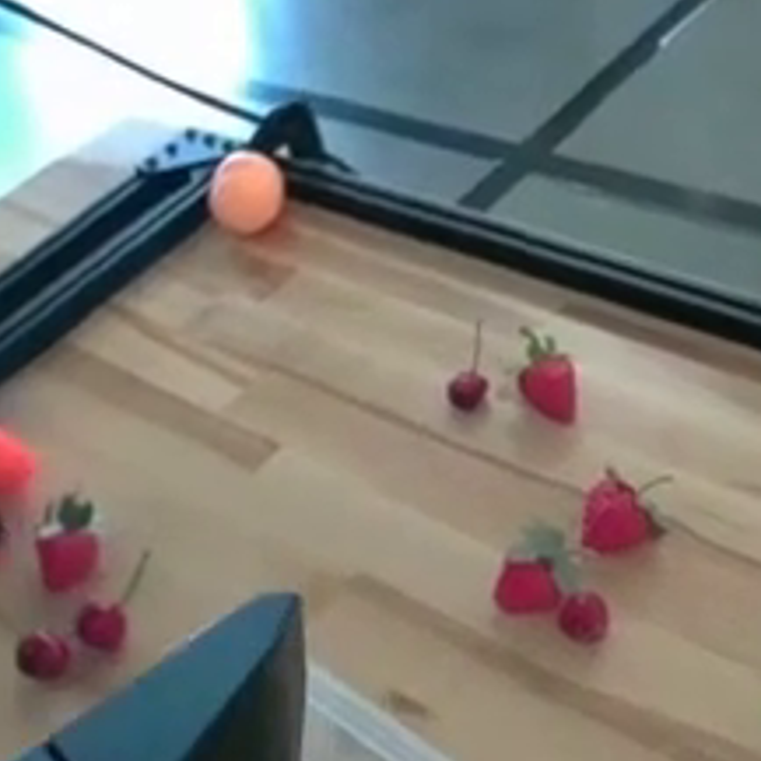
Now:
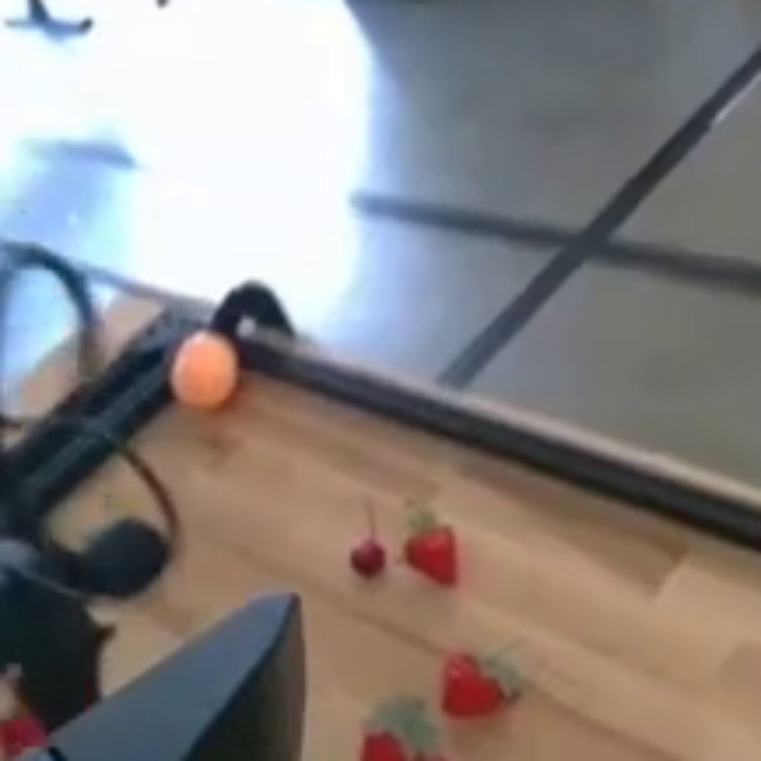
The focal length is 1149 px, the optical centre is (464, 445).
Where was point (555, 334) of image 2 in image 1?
hidden
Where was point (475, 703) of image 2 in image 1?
[623, 535]
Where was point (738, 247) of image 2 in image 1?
[682, 172]
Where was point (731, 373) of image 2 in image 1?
hidden
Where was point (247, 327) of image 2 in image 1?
[284, 154]
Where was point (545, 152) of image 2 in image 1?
[482, 62]
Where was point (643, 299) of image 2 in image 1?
[586, 216]
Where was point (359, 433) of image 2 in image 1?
[433, 265]
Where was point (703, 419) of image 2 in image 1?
hidden
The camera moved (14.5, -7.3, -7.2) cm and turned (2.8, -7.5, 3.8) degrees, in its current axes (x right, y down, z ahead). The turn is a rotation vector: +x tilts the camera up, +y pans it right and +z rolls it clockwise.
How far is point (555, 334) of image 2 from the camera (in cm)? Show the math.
In image 1: hidden, so can't triangulate
Depth ≈ 228.9 cm
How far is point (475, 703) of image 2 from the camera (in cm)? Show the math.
In image 1: (623, 535)
Lens distortion: small
Without the rotation = (623, 535) rotated by (-2.8, 7.5, -3.8) degrees = (789, 579)
Disparity in x = 789 - 475 = 314 px
Pixels from centre = 789 - 464 = 325 px
Depth = (focal length · move right - pixels from centre · move ahead) / disparity = (1149 · 14.5 - 325 · (-7.2)) / 314 = (16660.5 - (-2340)) / 314 = 19000.5 / 314 = 60.5 cm
